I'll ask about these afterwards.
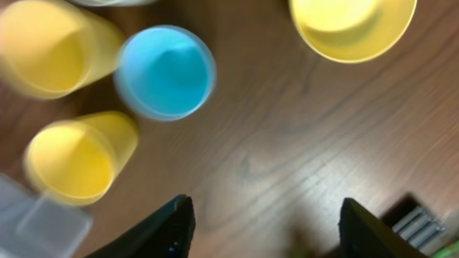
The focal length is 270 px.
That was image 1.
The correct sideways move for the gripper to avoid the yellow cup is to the right.
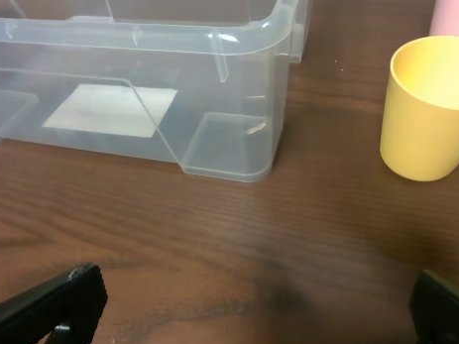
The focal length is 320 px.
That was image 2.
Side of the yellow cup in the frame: right.
